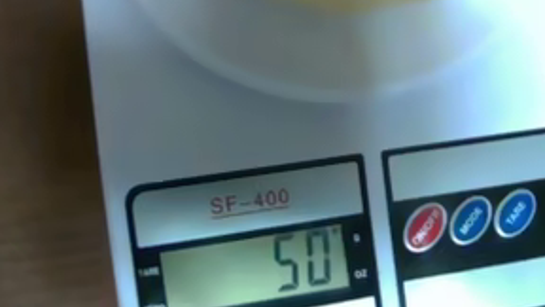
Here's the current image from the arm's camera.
narrower than 30 mm, the display?
A. Yes
B. No
A. Yes

wondering how long the display is
A. 51 mm
B. 21 mm
C. 79 mm
D. 33 mm
A. 51 mm

